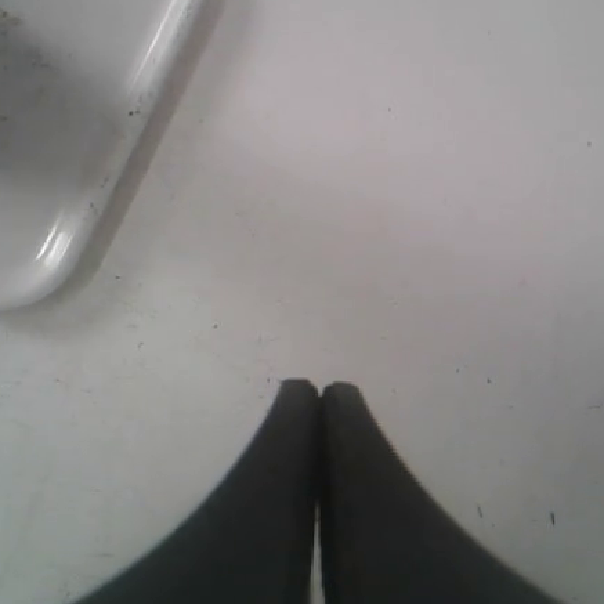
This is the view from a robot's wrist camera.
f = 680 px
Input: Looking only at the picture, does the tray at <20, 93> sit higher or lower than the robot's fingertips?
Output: Higher.
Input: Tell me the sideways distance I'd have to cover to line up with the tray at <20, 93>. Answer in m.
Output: 0.126 m left.
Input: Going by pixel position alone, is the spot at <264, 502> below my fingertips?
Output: Yes.
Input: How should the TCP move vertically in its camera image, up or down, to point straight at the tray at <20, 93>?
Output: Up.
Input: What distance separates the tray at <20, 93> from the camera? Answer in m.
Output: 0.296 m.
